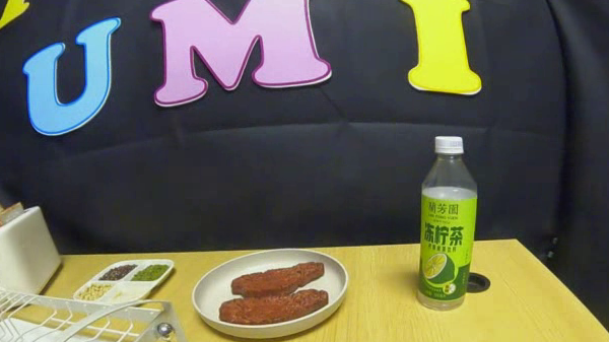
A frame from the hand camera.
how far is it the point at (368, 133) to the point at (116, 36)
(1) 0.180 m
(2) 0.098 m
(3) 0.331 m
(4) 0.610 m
(4) 0.610 m
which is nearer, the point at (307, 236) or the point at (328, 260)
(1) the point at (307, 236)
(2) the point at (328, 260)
(2) the point at (328, 260)
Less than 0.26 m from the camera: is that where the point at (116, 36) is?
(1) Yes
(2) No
(2) No
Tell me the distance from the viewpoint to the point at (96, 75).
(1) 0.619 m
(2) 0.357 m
(1) 0.619 m
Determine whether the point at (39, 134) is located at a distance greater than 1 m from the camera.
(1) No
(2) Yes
(1) No
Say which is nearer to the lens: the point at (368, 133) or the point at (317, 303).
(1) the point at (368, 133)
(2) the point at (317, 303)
(2) the point at (317, 303)
